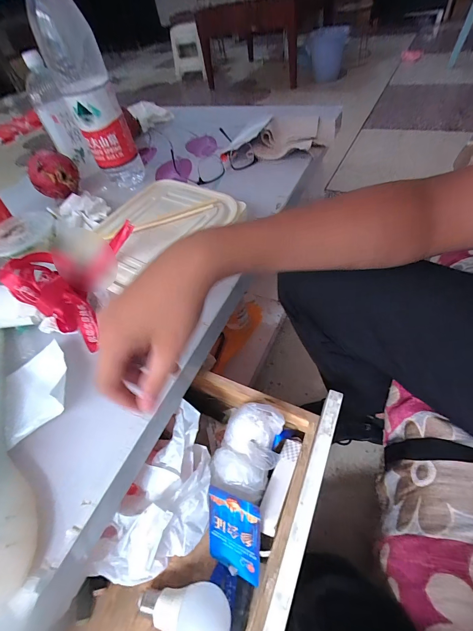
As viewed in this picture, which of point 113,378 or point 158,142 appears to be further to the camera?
point 158,142

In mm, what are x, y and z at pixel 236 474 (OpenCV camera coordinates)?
(0, 188, 346)

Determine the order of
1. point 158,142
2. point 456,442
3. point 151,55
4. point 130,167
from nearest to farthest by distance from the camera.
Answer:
1. point 456,442
2. point 130,167
3. point 158,142
4. point 151,55

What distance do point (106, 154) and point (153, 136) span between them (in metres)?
0.24

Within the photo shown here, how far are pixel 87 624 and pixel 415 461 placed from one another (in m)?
0.44

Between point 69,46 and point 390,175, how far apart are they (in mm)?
1415

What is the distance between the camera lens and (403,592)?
32.5 centimetres

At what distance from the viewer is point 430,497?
1.152ft

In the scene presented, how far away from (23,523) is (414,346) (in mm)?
415

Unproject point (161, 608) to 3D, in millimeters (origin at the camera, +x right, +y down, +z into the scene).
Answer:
(-78, 308, 309)

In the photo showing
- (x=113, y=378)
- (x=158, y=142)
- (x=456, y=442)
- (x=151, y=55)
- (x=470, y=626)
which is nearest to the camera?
(x=113, y=378)

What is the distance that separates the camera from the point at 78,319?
332 millimetres

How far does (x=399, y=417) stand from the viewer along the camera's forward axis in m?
0.45

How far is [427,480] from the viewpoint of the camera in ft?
1.20

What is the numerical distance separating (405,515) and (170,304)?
40.0 cm

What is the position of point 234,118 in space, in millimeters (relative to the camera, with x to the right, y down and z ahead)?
(-5, -514, 768)

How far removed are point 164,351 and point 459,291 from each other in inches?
12.96

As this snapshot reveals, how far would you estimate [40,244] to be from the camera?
473 millimetres

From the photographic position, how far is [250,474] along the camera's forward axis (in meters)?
0.34

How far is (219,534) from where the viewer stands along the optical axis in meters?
0.34

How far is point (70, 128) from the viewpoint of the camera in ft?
1.84

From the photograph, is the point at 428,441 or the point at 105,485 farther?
the point at 428,441

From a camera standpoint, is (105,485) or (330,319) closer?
(105,485)
